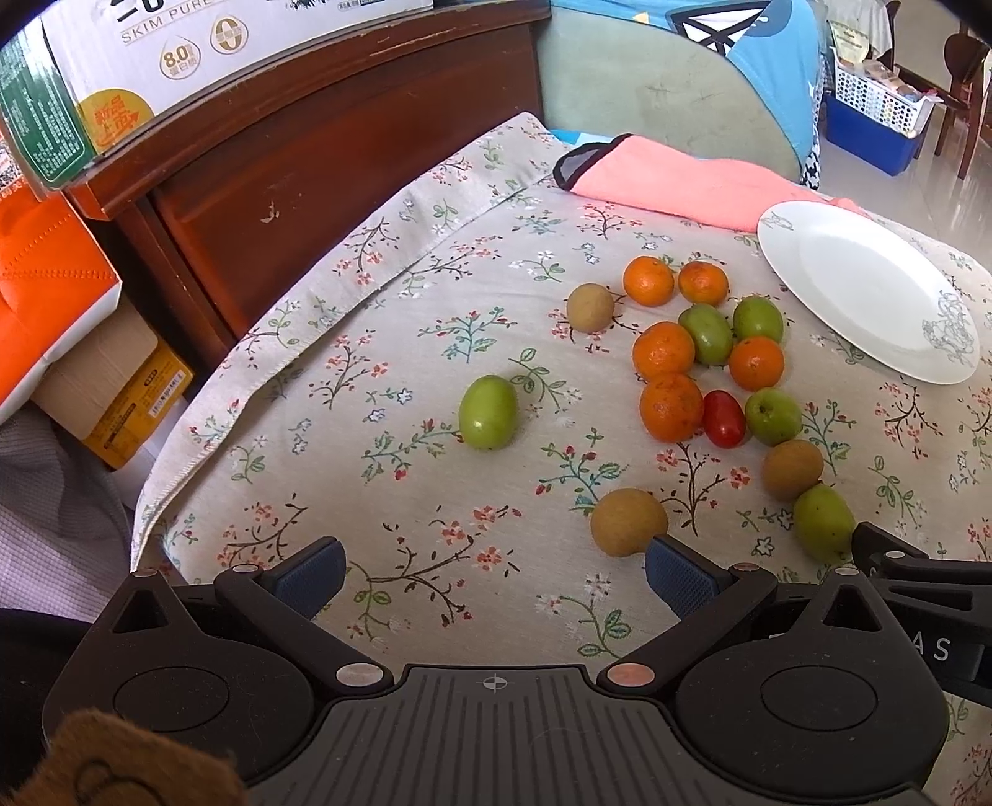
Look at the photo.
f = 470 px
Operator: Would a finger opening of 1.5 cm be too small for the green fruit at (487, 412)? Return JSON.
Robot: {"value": true}
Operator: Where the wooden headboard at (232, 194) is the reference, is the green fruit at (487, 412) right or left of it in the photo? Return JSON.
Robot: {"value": "right"}
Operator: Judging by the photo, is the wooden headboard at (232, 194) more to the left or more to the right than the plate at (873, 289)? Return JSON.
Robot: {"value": "left"}
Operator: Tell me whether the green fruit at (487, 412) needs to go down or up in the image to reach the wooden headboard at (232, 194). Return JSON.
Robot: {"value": "up"}
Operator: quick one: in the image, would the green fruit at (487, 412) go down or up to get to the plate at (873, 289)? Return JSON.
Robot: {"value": "up"}
